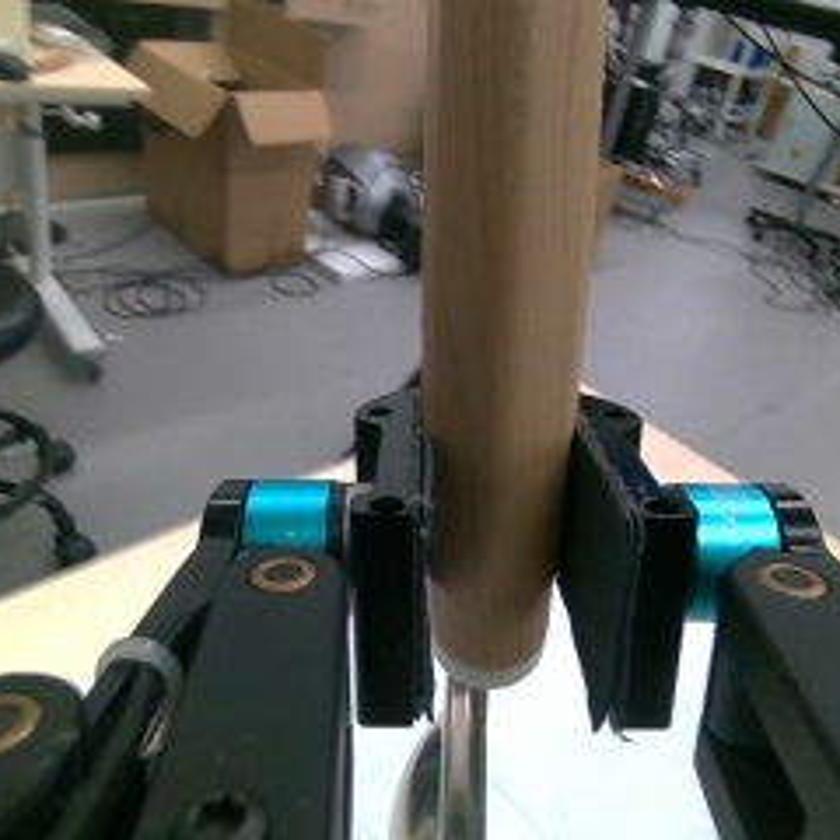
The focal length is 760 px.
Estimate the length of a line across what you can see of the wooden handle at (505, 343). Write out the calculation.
Real span ≈ 1.8 cm
Opposite edges: (426, 340), (579, 346)
Apparent span = sqrt((579 - 426)^2 + (346 - 340)^2) = 153 px
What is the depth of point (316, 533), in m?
0.084
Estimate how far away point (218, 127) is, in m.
2.023
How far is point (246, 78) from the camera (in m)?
2.341
